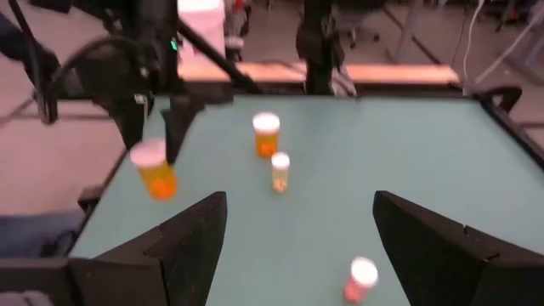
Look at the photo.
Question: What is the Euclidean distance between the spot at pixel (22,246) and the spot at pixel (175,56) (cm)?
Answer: 56.8 centimeters or so.

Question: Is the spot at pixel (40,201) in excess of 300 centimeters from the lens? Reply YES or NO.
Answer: NO

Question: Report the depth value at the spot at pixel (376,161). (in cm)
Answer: Its depth is about 47.6 centimeters.

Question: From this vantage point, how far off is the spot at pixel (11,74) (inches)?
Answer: About 96.5 inches from the camera.

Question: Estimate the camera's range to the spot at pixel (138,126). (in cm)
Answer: It's roughly 32.8 centimeters from the lens.

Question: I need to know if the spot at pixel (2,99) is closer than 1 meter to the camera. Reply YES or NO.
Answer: NO

